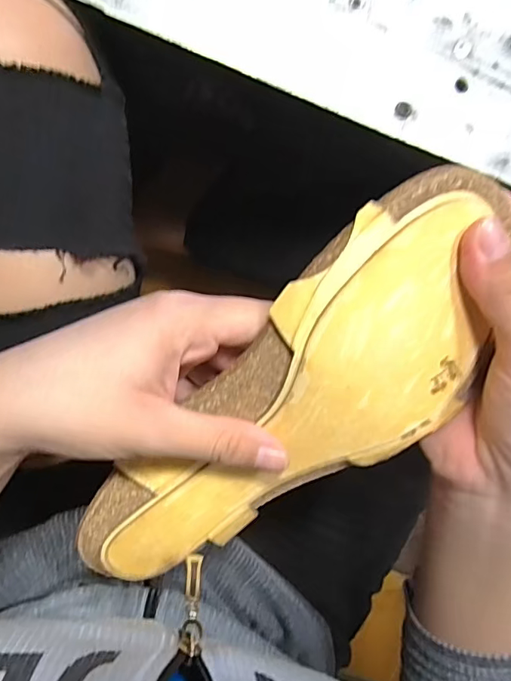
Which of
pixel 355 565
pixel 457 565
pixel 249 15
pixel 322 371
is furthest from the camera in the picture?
pixel 355 565

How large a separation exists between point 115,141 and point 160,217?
350 millimetres

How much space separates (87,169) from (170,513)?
0.656 ft

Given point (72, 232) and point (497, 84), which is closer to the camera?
point (72, 232)

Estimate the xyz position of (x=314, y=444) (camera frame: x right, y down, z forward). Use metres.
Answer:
(0.025, 0.045, 0.218)

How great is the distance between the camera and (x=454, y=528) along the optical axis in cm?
22.4

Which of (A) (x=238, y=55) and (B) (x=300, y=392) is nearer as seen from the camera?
(B) (x=300, y=392)

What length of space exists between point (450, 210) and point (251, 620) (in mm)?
284

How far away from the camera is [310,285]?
0.18m

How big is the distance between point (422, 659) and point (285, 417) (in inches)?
6.89

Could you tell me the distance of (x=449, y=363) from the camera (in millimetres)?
203

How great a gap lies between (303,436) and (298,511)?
18.2cm

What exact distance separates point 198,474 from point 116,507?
44 millimetres

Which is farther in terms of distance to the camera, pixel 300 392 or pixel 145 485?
pixel 145 485

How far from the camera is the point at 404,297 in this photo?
189mm

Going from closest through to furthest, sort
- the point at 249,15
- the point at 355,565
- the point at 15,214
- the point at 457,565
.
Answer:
1. the point at 457,565
2. the point at 15,214
3. the point at 249,15
4. the point at 355,565

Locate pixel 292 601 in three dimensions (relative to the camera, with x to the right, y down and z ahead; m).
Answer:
(0.025, 0.178, 0.344)

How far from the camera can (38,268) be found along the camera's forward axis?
28.7 cm

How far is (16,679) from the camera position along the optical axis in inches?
6.36

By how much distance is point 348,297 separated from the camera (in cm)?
18.4

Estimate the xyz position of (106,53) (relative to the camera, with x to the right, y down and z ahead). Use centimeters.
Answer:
(-16.2, -31.3, 54.7)

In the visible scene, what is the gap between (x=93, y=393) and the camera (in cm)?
18.7

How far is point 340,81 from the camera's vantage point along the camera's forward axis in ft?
1.04
